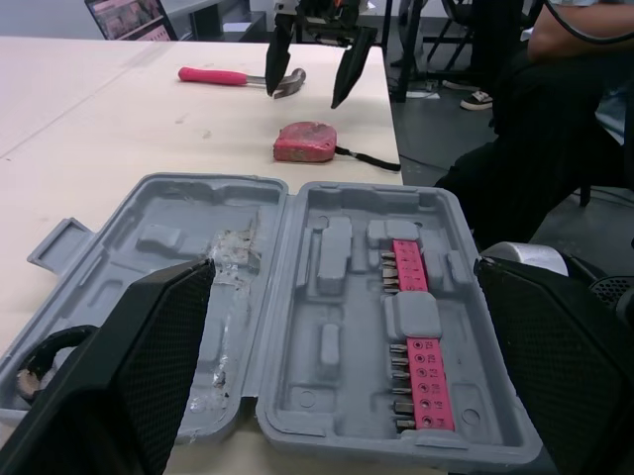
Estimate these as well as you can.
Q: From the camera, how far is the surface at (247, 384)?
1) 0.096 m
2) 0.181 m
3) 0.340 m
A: 2) 0.181 m
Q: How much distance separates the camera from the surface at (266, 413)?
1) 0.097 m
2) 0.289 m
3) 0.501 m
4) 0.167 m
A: 4) 0.167 m
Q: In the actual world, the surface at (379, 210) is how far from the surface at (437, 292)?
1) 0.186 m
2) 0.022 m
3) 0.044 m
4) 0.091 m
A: 4) 0.091 m
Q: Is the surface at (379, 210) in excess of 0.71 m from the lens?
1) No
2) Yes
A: 1) No
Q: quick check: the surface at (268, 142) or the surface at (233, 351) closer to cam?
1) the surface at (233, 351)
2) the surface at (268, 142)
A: 1) the surface at (233, 351)
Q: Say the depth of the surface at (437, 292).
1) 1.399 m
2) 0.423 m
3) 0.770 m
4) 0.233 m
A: 4) 0.233 m
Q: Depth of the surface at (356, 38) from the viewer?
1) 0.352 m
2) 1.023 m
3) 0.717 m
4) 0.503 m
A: 1) 0.352 m
